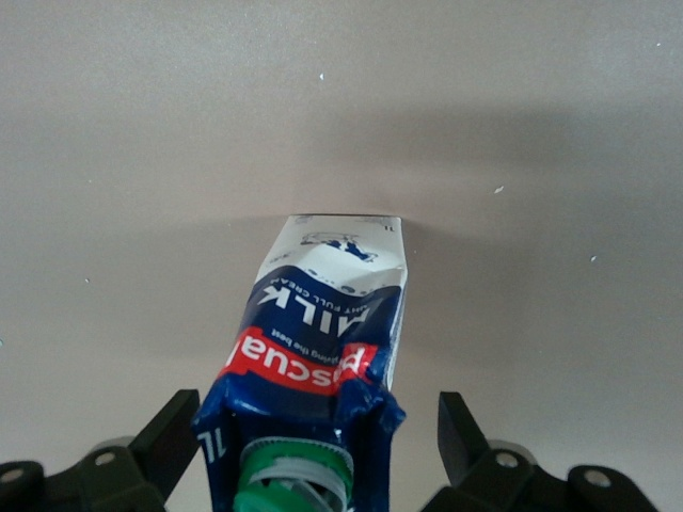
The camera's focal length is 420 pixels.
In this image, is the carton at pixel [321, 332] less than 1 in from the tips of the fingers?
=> no
